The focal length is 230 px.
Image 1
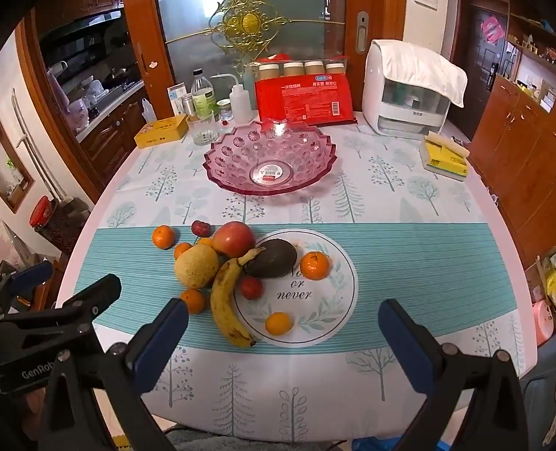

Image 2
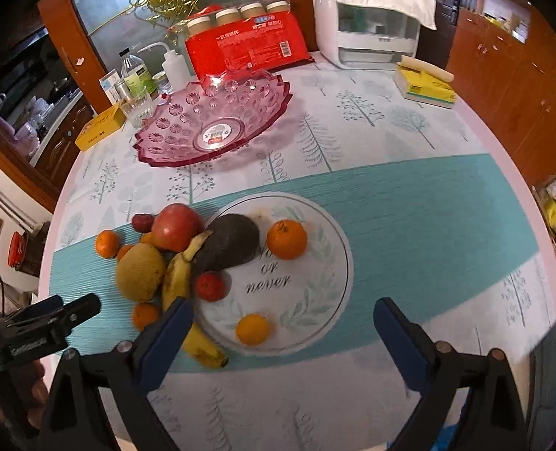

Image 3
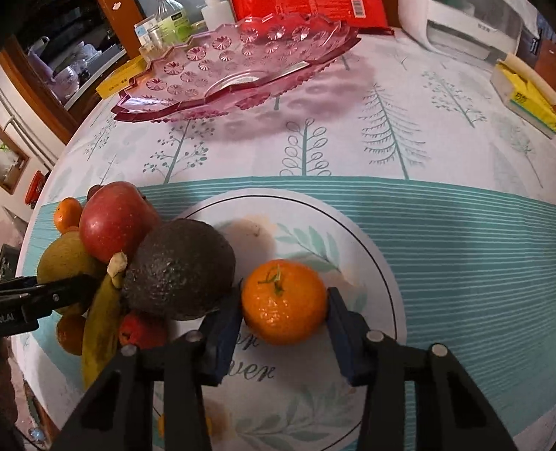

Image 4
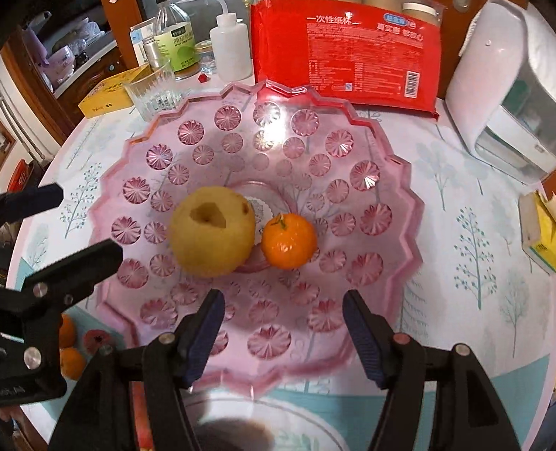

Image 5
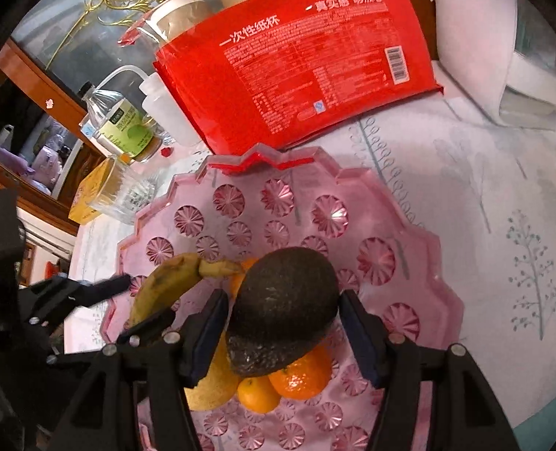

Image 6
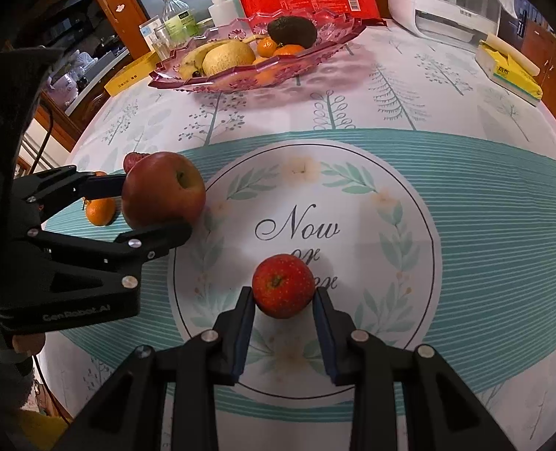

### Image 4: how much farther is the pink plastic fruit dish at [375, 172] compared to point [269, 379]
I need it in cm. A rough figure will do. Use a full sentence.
From the viewpoint, the pink plastic fruit dish at [375, 172] is farther than point [269, 379] by approximately 8 centimeters.

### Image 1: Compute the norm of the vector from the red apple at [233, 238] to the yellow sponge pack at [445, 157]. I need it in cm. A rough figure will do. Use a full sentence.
The distance separating the red apple at [233, 238] and the yellow sponge pack at [445, 157] is roughly 56 centimeters.

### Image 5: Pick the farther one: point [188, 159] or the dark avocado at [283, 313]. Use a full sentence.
Depth comparison of point [188, 159] and the dark avocado at [283, 313]: the farther is point [188, 159].

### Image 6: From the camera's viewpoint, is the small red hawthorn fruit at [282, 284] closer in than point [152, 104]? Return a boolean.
True

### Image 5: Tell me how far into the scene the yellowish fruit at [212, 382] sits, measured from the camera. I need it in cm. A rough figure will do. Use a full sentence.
As far as I can tell, the yellowish fruit at [212, 382] is 12 centimeters from the camera.

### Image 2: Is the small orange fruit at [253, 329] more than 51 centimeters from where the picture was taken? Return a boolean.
False

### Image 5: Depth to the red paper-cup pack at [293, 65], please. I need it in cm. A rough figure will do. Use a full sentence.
The scene depth at the red paper-cup pack at [293, 65] is 16 centimeters.

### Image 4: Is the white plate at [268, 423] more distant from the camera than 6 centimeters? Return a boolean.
True

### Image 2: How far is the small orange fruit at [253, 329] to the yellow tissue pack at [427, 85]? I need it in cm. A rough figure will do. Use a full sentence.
From the small orange fruit at [253, 329] to the yellow tissue pack at [427, 85] it is 56 centimeters.

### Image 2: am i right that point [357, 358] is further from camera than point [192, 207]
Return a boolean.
False

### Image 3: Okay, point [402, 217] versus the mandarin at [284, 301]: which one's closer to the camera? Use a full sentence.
Comparing point [402, 217] and the mandarin at [284, 301], the smaller distance from the camera belongs to the mandarin at [284, 301].

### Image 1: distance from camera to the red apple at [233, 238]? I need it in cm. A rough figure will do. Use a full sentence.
The scene depth at the red apple at [233, 238] is 34 centimeters.

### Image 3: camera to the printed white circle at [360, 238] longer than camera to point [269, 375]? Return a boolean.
True

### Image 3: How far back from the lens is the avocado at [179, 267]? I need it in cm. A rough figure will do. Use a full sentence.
The estimated depth of the avocado at [179, 267] from the camera is 9 centimeters.

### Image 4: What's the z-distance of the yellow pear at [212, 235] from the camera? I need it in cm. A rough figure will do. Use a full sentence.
From where the picture was taken, the yellow pear at [212, 235] is about 16 centimeters away.

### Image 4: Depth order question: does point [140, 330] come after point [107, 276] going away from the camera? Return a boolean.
True

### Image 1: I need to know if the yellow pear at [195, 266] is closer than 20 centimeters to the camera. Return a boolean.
False

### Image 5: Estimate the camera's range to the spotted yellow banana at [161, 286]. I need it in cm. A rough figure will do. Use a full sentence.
Measured from the camera, the spotted yellow banana at [161, 286] is 16 centimeters away.

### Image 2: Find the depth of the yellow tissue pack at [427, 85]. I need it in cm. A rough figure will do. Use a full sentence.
The estimated depth of the yellow tissue pack at [427, 85] from the camera is 34 centimeters.

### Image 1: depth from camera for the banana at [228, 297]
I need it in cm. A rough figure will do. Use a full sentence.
The camera is separated from the banana at [228, 297] by 31 centimeters.

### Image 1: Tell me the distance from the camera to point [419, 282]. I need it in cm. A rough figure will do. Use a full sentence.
From the lens, point [419, 282] is about 33 centimeters away.

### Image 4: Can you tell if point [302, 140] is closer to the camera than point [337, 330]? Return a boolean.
False

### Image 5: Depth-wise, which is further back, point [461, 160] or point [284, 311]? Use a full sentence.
Comparing point [461, 160] with point [284, 311], the object at greater depth is point [461, 160].

